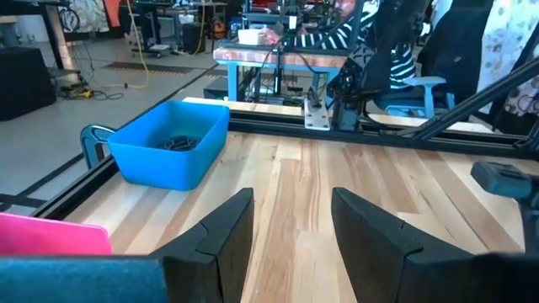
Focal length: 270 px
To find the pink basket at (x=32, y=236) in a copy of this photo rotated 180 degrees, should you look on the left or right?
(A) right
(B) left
A
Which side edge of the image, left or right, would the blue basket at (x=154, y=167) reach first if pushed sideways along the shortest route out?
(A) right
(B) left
B
